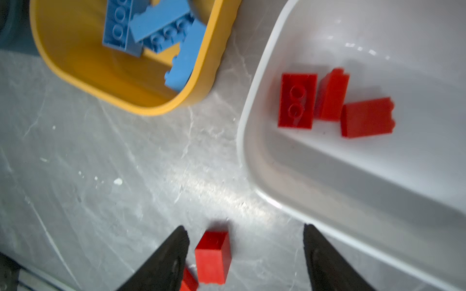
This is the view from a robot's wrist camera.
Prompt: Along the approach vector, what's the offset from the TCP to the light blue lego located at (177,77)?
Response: 10.5 cm

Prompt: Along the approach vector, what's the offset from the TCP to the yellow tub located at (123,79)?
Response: 14.5 cm

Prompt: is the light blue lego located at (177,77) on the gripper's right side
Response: Nope

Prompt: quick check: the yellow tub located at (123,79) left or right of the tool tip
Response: Left

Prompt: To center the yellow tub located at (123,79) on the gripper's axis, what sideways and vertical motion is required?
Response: Left by 14.4 cm, then up by 6.3 cm

